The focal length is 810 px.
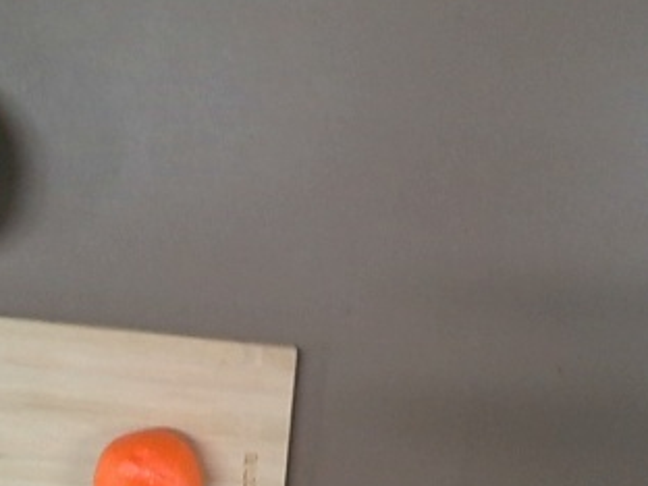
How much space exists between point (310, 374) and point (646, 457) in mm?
270

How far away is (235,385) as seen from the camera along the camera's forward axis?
0.600 m

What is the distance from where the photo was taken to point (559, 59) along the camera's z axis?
589 mm

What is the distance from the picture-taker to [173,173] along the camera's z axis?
0.604 metres

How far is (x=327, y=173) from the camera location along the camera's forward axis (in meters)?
0.600

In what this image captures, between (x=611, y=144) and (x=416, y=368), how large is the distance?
0.219m

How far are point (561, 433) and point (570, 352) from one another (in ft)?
0.210

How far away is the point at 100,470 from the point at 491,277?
316mm

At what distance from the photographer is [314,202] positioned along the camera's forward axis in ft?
1.974

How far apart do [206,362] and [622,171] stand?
339 millimetres

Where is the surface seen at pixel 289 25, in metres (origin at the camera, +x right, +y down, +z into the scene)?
(-0.024, -0.154, 0.594)

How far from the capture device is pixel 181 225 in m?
0.606

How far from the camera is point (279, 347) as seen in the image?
0.597 m

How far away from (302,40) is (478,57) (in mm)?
128

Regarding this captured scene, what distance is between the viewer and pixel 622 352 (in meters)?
0.600

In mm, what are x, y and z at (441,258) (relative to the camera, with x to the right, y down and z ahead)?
(88, 12, 601)

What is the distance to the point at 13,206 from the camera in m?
0.610

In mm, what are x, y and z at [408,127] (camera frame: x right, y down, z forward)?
(62, -83, 596)
